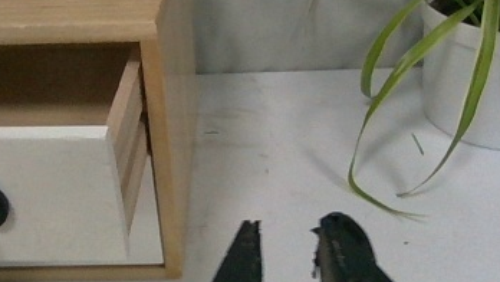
In this wrist-cam shot, is the drawer near (52,189) on the left or the right side of the fingers?
Answer:
Left.
How far away along the pointing direction is the drawer near (52,189) from the gripper fingertips? Roughly is fine.
Answer:
14 centimetres.
